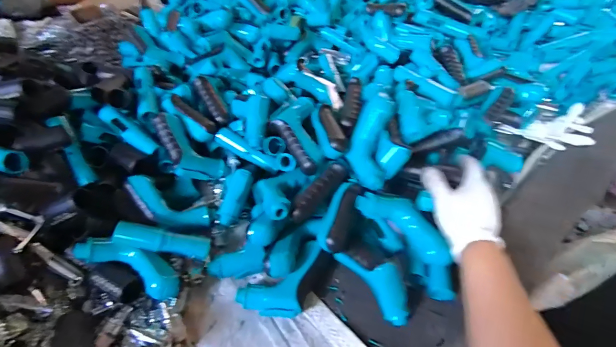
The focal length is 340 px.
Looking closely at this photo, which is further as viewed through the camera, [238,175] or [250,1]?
[250,1]

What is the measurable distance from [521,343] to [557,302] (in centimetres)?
27.5

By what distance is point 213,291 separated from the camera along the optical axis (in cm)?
47.5

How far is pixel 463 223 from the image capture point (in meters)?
0.44

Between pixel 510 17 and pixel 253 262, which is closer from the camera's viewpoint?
pixel 253 262

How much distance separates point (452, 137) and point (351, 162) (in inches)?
7.06

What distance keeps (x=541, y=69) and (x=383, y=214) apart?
667 millimetres

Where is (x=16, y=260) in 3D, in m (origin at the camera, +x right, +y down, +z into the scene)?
(-0.364, 0.108, 0.425)

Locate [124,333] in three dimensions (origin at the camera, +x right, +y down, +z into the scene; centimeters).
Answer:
(-22.6, 19.7, 41.9)

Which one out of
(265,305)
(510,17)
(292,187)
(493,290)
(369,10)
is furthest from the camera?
(510,17)

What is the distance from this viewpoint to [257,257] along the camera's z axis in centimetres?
47.3

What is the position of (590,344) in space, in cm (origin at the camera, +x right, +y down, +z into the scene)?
(48.4, 29.3, 58.1)

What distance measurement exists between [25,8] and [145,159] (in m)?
0.84

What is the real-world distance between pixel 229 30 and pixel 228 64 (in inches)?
3.01

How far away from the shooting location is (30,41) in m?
0.87

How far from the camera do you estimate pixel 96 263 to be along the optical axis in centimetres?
44.6

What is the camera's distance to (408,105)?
53.6cm

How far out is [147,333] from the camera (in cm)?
41.7

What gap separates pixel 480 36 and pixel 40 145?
3.010ft

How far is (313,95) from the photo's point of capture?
0.64 m

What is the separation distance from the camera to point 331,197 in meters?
0.51

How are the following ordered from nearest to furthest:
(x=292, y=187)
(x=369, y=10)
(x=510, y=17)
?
(x=292, y=187)
(x=369, y=10)
(x=510, y=17)

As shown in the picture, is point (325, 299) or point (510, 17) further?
point (510, 17)
